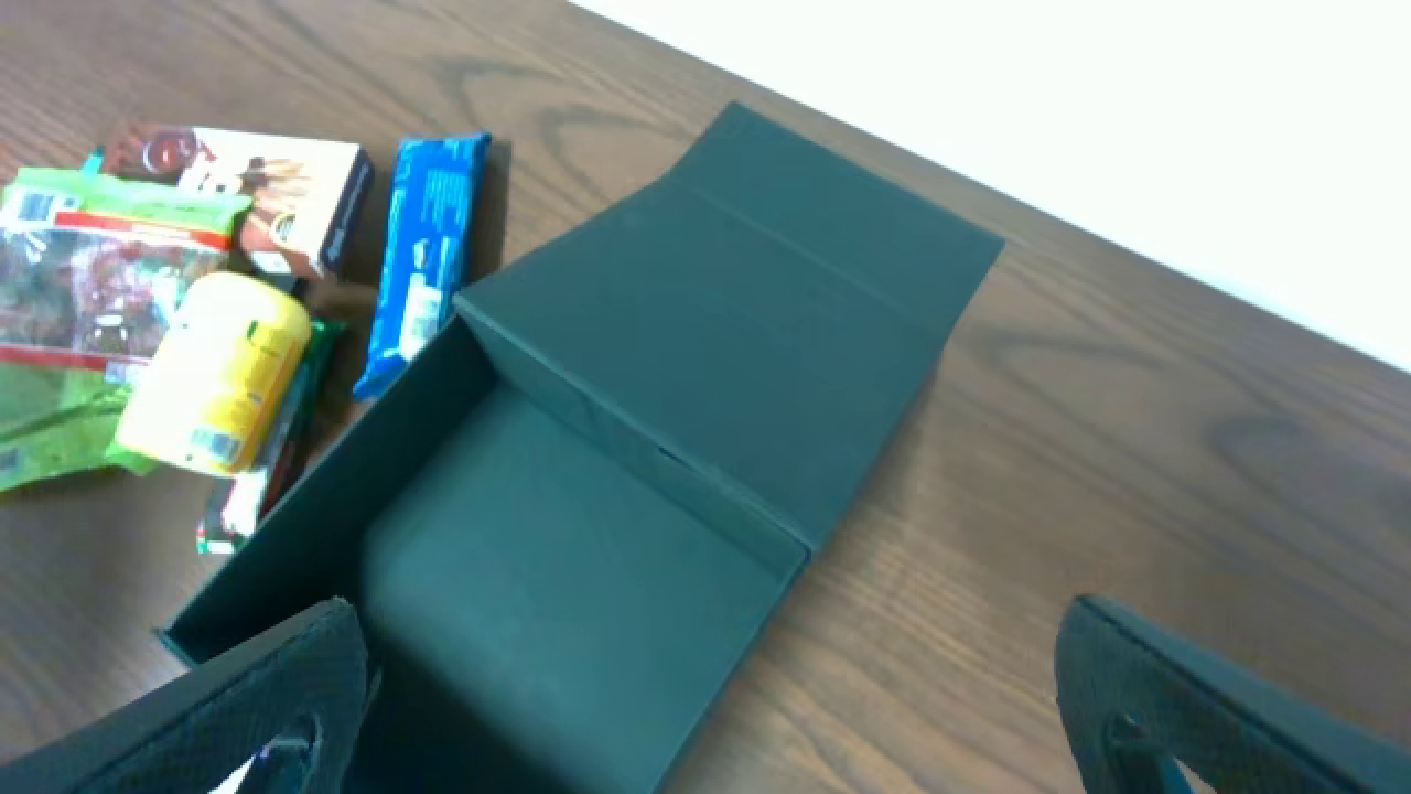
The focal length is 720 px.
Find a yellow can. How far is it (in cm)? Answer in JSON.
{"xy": [208, 395], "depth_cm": 32.9}
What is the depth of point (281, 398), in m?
0.364
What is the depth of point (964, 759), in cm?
33.0
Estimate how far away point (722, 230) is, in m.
0.430
